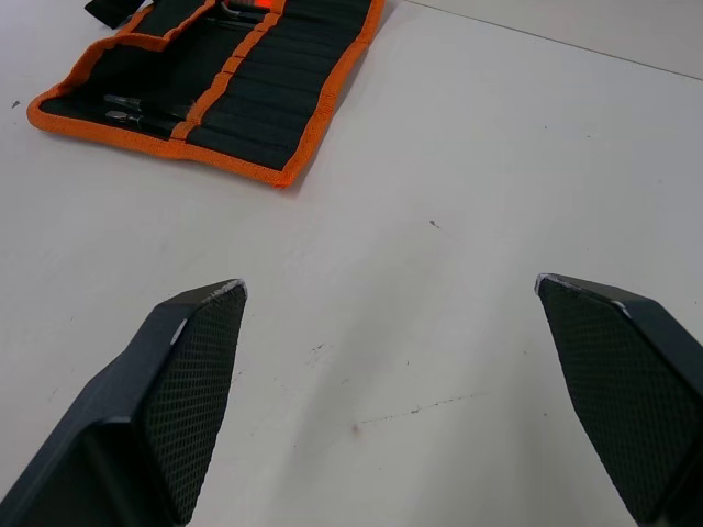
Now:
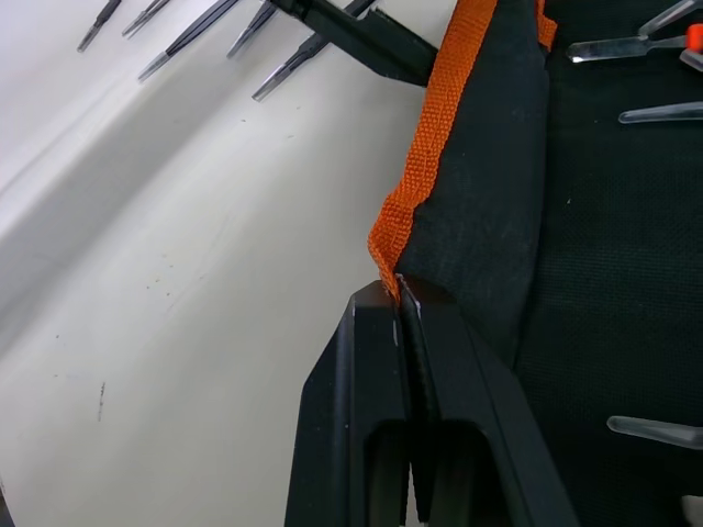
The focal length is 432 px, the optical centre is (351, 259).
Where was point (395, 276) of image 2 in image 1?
on the gripper
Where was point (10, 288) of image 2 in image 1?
out of view
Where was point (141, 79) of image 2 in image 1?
out of view
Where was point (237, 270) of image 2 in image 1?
out of view
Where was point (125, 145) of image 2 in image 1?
out of view
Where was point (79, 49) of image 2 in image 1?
out of view
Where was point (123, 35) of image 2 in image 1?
out of view
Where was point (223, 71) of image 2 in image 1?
out of view
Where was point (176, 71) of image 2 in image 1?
out of view
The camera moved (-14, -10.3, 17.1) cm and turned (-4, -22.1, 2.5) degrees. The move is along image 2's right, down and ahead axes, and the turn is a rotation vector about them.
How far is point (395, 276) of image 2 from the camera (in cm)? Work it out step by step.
Match in image 1: it moves with the camera, so can't triangulate
Estimated depth ≈ 9.7 cm
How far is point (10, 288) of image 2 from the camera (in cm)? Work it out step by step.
Match in image 1: out of view, so can't triangulate
Estimated depth ≈ 21.3 cm
